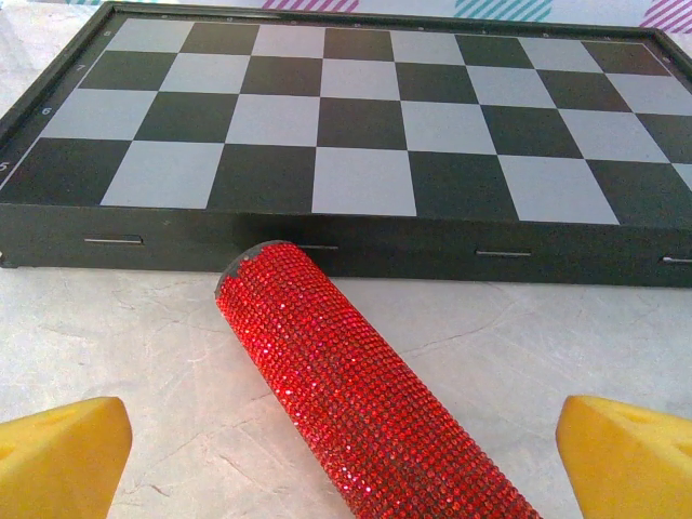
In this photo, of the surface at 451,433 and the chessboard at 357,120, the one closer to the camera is the surface at 451,433.
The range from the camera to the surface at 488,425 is 15.3 cm.
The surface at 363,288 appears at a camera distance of 18.8 cm.
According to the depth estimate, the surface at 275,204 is 16.1 cm from the camera.
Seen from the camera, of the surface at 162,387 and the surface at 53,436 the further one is the surface at 162,387.
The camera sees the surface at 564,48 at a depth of 25.6 cm.
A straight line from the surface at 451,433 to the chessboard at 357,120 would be 14.1 cm long.
